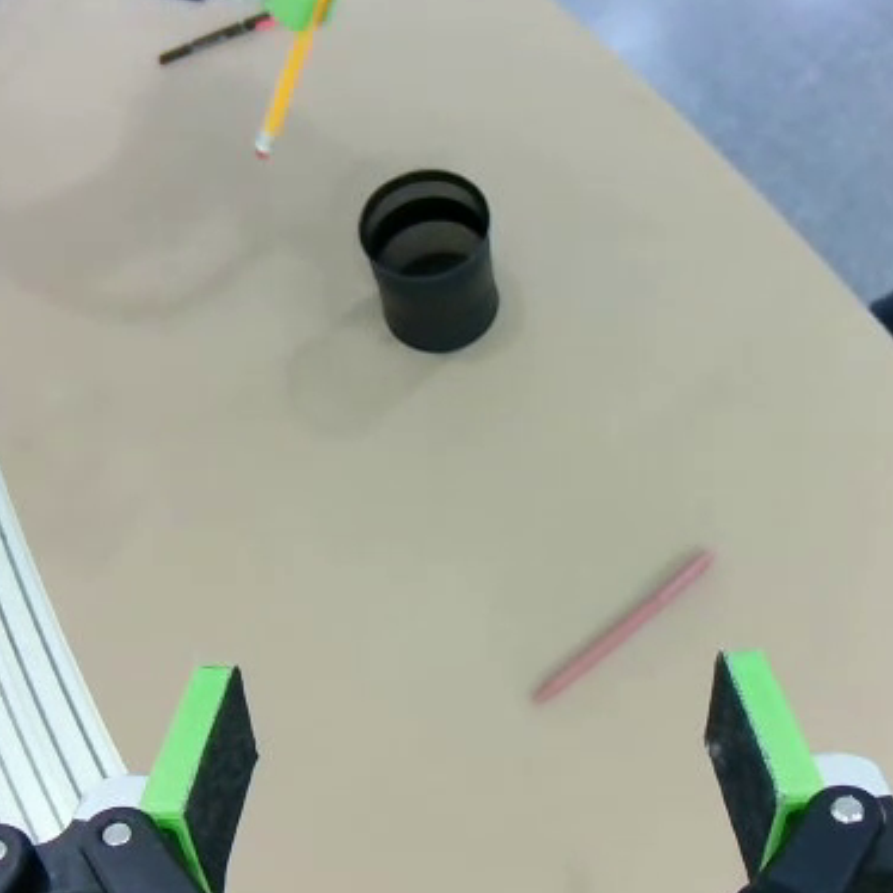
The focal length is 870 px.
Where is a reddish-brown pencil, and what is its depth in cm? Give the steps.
Pixel: (621, 624)
Opposite edges: (535, 702), (712, 554)
Apparent span = sqrt((712 - 535)**2 + (702 - 554)**2) = 231 px
Real span ~ 14.3 cm
Depth = focal length * real span / apparent span = 870 * 14.3 / 231 = 53.9 cm
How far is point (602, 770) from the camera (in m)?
0.487
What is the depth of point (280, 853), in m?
0.482
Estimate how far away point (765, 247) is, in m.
0.605
